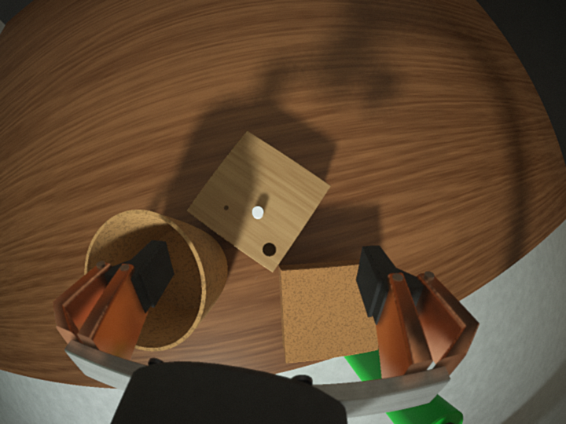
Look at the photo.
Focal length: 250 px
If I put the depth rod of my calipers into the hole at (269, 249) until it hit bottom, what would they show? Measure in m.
0.018
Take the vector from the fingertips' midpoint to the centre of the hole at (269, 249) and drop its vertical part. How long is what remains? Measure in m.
0.007
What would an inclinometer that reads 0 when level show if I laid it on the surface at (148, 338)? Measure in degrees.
90
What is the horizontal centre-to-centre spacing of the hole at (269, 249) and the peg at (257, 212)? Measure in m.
0.031
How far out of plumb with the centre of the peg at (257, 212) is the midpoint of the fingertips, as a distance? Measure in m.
0.035
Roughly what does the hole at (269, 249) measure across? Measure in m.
0.012
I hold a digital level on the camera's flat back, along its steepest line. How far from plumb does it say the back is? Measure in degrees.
82
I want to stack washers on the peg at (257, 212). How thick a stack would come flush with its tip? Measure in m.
0.010
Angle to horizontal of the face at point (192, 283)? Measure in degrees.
0
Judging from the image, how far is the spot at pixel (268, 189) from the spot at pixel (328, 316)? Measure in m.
0.120
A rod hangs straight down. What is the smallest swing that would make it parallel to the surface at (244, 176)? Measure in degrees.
90
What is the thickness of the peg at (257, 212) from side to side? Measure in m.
0.009
